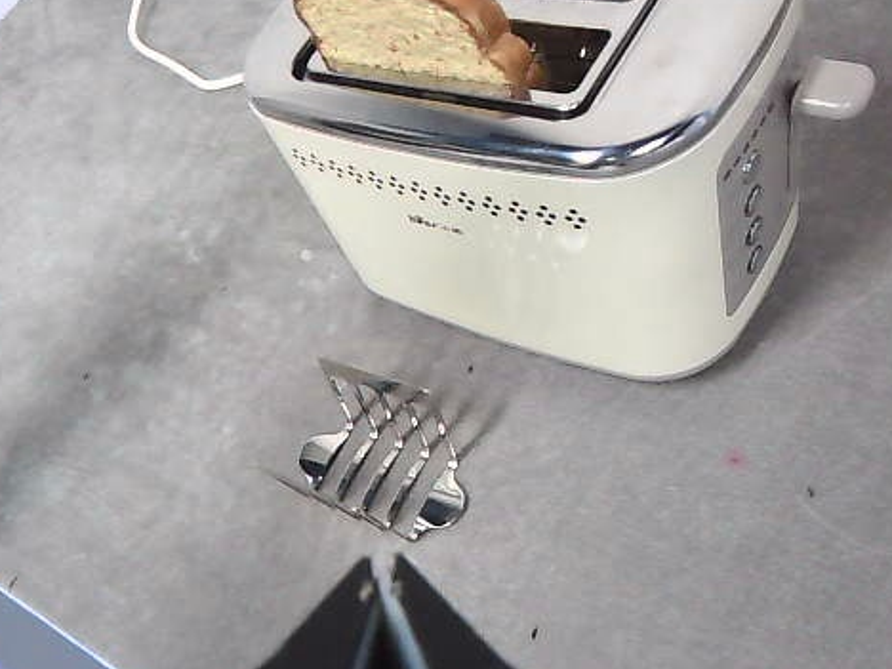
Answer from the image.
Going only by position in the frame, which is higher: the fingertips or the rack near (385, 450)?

The rack near (385, 450).

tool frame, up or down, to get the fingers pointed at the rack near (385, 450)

Down.

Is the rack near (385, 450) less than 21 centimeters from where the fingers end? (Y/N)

N.

